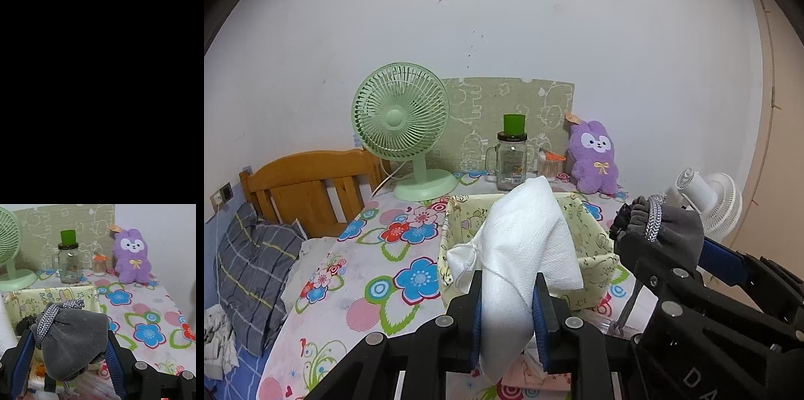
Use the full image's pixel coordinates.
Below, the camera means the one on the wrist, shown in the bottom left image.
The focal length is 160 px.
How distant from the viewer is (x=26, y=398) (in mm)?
222

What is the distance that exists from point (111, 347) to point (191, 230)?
2.519ft

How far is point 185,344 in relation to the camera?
335mm

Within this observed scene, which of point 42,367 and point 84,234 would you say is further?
point 84,234

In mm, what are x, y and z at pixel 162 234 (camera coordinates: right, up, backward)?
(292, 285, -632)

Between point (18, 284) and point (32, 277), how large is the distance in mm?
67

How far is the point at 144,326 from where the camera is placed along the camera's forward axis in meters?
0.39

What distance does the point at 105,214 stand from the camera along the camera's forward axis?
0.58 metres

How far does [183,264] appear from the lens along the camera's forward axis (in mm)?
709

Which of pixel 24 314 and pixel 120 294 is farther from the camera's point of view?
pixel 120 294

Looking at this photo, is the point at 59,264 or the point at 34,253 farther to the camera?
the point at 34,253

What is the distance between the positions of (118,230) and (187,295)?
520 mm

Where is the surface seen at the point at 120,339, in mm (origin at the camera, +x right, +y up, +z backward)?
(51, -84, -357)

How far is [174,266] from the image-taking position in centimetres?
71.4

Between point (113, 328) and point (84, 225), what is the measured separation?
1.420ft

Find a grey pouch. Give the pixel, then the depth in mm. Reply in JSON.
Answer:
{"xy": [75, 339], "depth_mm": 100}

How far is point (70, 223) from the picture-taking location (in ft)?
1.95

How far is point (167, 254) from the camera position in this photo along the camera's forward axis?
2.235 ft

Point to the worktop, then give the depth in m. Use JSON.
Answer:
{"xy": [149, 349], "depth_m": 0.330}
